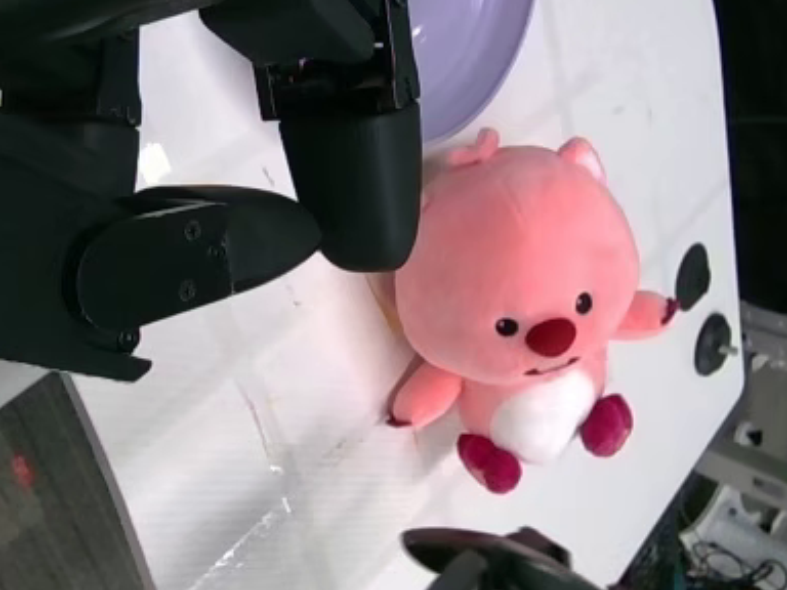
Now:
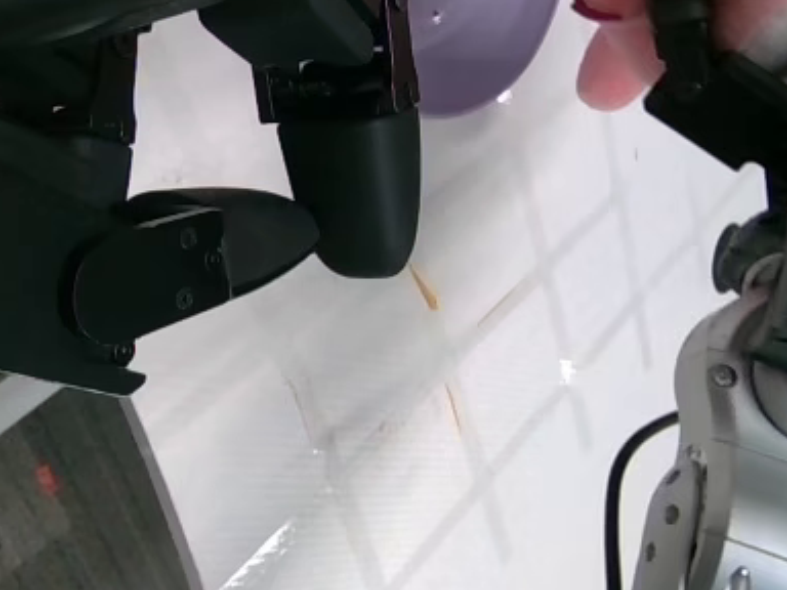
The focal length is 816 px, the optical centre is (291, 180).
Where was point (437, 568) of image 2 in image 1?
[393, 579]
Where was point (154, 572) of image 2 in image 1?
[126, 562]
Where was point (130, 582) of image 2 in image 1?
[102, 572]
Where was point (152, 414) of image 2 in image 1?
[112, 436]
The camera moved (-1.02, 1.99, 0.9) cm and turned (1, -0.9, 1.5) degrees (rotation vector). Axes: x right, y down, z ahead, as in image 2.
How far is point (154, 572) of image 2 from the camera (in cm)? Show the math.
In image 1: (126, 562)
Lens distortion: small
Corrected for the turn = (126, 562) rotated by (-1, 0.9, -1.5) degrees = (148, 582)
Parallax in y = 582 - 572 = 10 px
Pixels from centre = 582 - 180 = 402 px
Depth = (focal length * move down - pixels from centre * move ahead) / parallax = (816 * 1.99 - 402 * 0.9) / 10 = (1623.84 - 361.8) / 10 = 1262.04 / 10 = 126.2 cm
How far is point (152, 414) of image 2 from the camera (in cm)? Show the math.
In image 1: (112, 436)
Lens distortion: small
Corrected for the turn = (112, 436) rotated by (-1, 0.9, -1.5) degrees = (131, 455)
Parallax in y = 455 - 414 = 41 px
Pixels from centre = 455 - 180 = 275 px
Depth = (focal length * move down - pixels from centre * move ahead) / parallax = (816 * 1.99 - 275 * 0.9) / 41 = (1623.84 - 247.5) / 41 = 1376.34 / 41 = 33.6 cm
